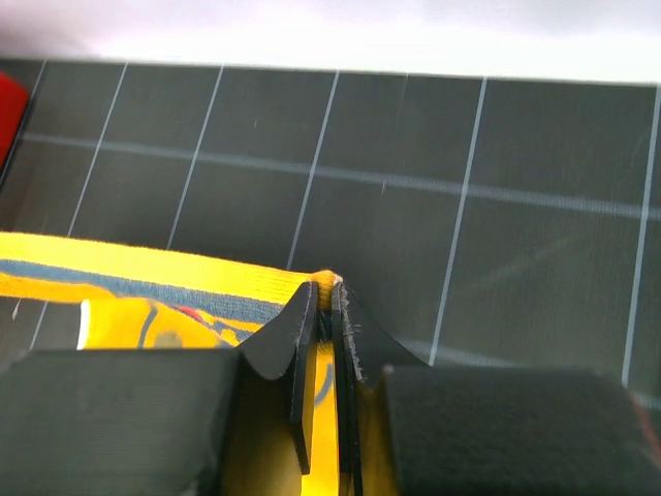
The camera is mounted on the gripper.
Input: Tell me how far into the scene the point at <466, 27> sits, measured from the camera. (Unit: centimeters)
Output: 26.5
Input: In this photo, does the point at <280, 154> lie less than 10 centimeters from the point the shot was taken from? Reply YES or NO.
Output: NO.
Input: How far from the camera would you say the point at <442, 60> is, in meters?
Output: 0.292
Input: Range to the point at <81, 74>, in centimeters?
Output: 38.6
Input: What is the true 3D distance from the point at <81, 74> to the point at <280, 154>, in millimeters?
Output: 236
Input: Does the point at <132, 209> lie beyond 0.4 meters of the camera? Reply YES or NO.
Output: NO.
